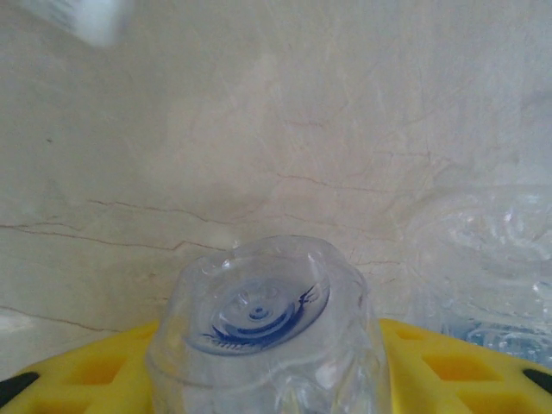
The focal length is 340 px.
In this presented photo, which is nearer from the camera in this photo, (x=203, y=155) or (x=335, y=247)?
(x=203, y=155)

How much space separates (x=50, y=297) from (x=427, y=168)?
126mm

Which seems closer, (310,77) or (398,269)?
(310,77)

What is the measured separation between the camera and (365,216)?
0.119m

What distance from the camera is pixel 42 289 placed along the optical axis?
3.20 inches

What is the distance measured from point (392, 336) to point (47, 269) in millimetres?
83

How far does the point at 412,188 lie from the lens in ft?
0.411

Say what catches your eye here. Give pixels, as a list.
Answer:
- clear moulded bottle [263,336]

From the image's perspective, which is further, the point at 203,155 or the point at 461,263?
the point at 461,263

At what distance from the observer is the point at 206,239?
0.314ft

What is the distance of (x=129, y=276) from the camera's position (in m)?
0.089

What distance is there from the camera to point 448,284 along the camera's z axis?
0.153 meters

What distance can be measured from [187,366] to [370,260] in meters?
0.079

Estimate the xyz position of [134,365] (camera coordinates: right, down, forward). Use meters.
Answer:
(-0.027, 0.031, 0.066)

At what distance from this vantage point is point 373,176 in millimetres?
116

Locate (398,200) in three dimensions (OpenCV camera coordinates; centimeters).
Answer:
(4.7, -0.3, 12.4)

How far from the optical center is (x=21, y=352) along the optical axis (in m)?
0.083

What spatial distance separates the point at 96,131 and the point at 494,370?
0.315 feet
